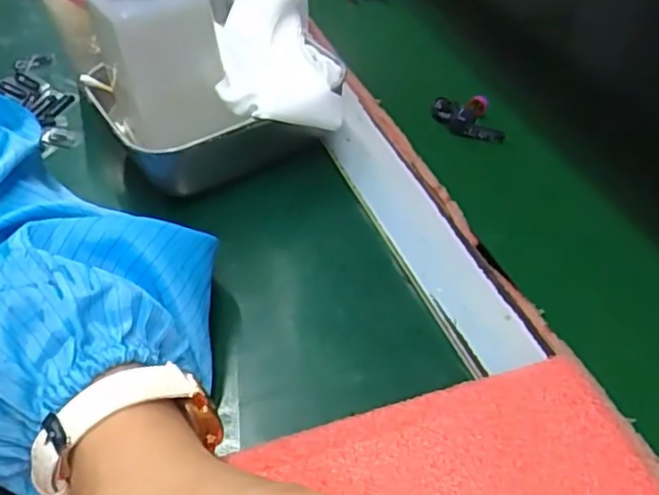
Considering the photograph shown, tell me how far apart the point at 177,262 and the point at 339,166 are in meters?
0.14

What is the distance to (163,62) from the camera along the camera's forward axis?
337 mm

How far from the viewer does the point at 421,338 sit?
11.38 inches

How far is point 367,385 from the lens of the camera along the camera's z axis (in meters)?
0.28

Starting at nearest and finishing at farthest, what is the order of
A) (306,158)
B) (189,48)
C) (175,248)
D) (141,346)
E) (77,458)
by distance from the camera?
(77,458) < (141,346) < (175,248) < (189,48) < (306,158)

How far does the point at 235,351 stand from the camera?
28.7cm

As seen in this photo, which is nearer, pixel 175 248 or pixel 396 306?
pixel 175 248

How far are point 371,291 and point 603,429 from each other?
119mm

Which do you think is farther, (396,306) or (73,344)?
(396,306)

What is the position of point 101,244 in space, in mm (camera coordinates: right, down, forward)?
(-90, -1, 247)

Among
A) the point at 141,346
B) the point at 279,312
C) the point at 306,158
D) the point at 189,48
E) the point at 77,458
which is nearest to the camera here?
the point at 77,458

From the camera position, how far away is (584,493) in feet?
0.75

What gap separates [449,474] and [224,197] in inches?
7.67

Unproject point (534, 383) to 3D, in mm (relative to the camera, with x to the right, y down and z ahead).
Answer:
(85, 56, 260)

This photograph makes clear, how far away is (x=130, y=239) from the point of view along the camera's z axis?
252 mm

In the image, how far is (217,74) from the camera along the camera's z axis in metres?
0.34

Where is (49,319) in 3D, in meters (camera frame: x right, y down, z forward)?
(-0.096, 0.025, 0.215)

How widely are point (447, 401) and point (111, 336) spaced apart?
134mm

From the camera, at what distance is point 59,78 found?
44.7cm

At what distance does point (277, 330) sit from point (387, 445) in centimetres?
7.9

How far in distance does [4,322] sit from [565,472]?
0.21 metres

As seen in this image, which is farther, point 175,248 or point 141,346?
point 175,248

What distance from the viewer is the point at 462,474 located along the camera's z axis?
235mm
